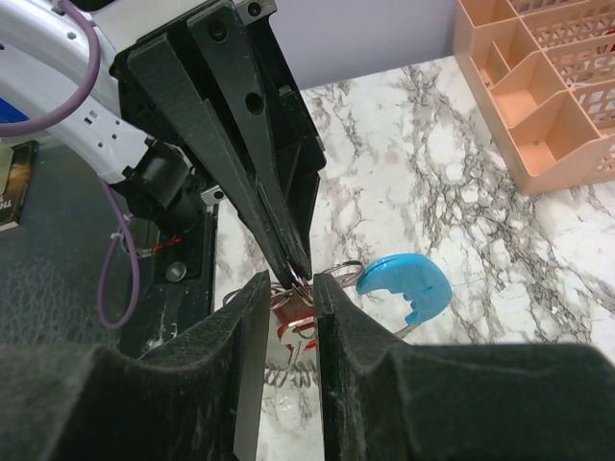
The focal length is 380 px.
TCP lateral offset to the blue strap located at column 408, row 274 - Right by 2.2 in.
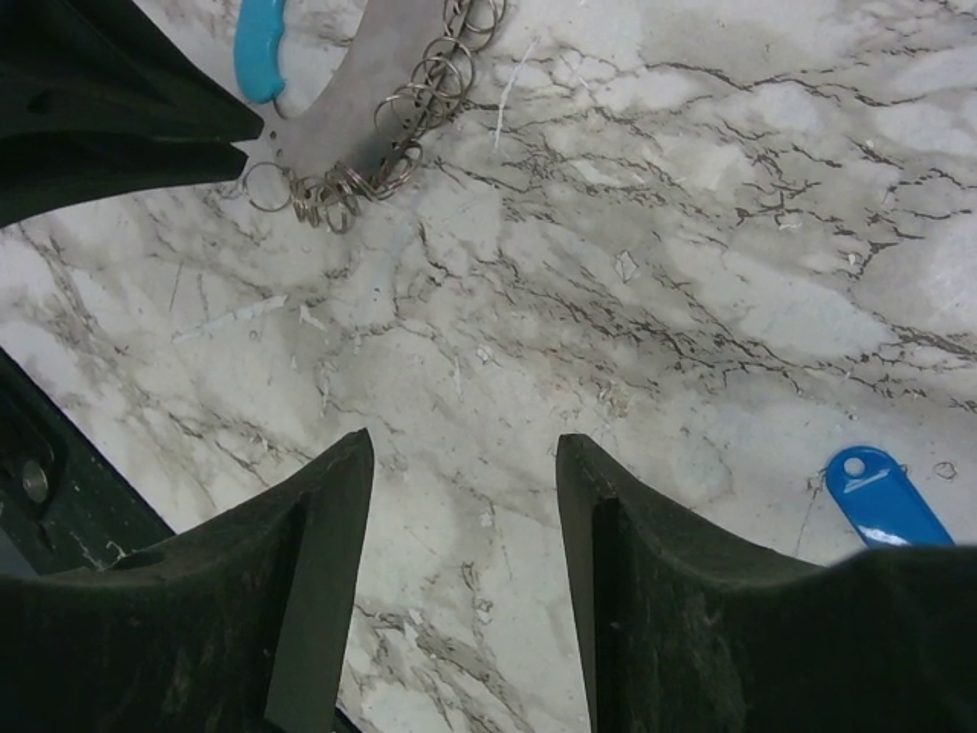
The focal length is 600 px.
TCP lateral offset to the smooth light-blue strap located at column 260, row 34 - Left by 3.9 in.
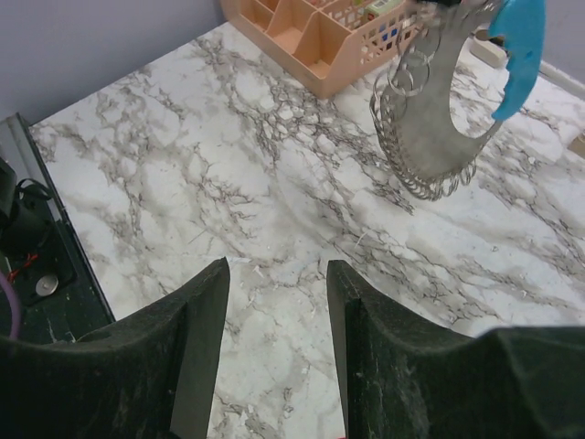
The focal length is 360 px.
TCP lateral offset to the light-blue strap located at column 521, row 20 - Right by 5.6 in.
